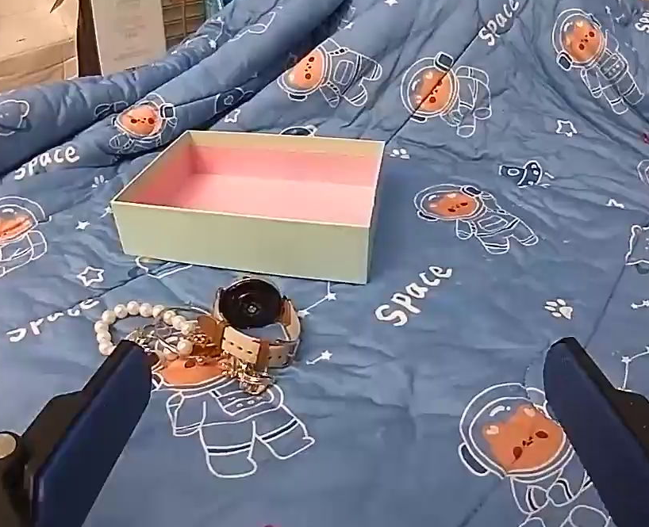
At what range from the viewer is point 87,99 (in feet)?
1.530

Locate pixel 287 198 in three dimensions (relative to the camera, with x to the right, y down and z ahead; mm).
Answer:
(-34, -60, 448)

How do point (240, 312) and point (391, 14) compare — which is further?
point (391, 14)

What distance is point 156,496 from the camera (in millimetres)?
206

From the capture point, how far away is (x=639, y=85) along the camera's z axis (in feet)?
1.475

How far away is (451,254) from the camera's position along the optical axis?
370 mm

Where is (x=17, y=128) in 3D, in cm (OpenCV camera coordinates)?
(-31.6, -12.6, 41.2)

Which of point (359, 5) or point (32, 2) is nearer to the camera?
point (359, 5)

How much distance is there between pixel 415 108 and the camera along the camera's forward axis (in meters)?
0.515

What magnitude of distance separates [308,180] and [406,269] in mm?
158

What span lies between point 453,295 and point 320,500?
0.582 ft

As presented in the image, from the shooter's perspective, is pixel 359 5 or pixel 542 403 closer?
pixel 542 403

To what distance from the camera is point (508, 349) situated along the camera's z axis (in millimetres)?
292

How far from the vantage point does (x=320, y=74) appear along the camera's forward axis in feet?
1.671

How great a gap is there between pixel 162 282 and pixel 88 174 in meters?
0.191

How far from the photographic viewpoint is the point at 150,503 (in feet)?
0.665

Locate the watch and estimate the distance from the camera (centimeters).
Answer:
(255,313), 31.5 centimeters

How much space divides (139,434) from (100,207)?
0.253m
